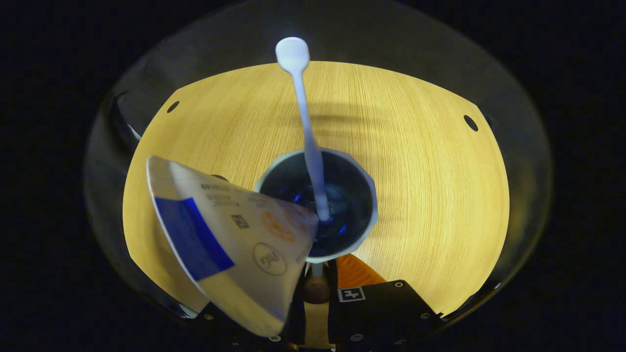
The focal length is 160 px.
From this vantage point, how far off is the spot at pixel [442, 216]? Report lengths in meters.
Roughly 0.171 m.
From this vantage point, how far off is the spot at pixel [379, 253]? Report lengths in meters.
Roughly 0.166 m.
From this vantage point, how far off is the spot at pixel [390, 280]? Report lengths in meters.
Roughly 0.152 m.
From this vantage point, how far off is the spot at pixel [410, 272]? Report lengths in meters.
Roughly 0.153 m.
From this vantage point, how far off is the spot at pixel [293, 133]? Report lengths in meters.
Roughly 0.216 m.
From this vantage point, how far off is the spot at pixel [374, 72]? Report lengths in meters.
Roughly 0.259 m.
